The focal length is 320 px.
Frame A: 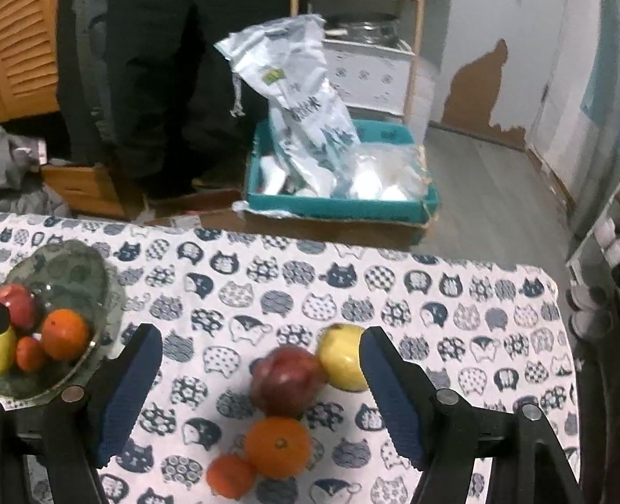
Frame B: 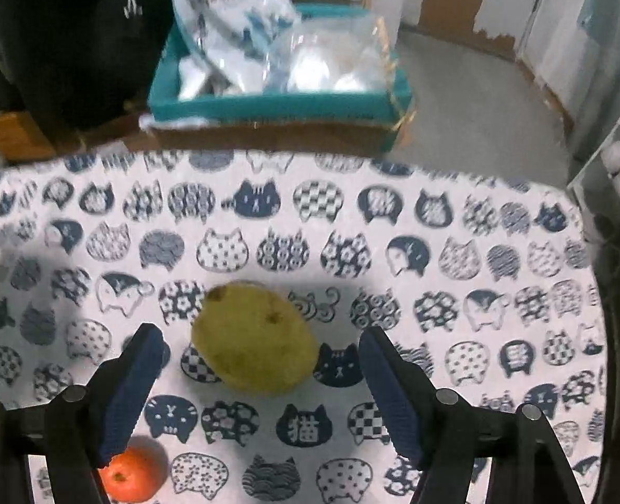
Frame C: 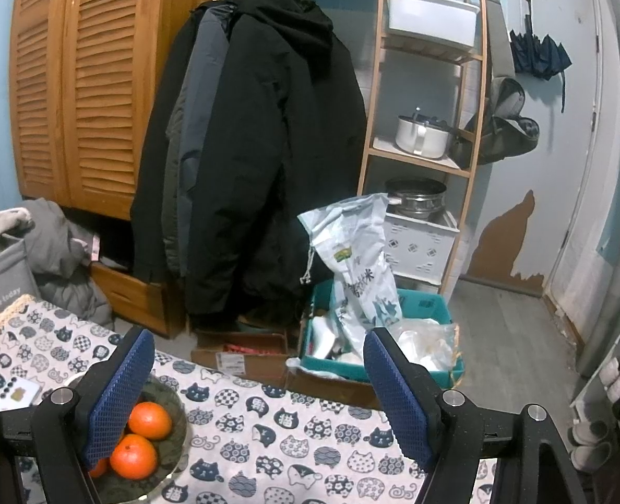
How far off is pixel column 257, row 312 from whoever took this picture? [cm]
Approx. 103.0 cm

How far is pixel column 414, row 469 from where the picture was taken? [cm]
Approx. 39.8 cm

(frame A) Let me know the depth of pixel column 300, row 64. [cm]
Approx. 55.2 cm

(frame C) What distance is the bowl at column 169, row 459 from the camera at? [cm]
Approx. 35.0 cm

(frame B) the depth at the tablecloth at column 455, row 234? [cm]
Approx. 27.1 cm

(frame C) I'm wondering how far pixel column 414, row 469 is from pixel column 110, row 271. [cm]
Approx. 104.2 cm

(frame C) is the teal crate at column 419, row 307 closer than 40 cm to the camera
No

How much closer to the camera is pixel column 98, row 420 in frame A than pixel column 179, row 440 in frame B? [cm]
13.1 cm

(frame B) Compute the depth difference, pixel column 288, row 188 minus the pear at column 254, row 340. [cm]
Approx. 9.4 cm

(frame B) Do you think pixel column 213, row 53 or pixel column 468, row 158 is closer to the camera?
Pixel column 213, row 53

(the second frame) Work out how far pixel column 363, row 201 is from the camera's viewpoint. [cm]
Approx. 27.0 cm

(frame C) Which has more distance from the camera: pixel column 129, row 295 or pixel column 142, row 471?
Pixel column 129, row 295

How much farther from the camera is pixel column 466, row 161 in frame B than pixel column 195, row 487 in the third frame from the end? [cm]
61.1 cm

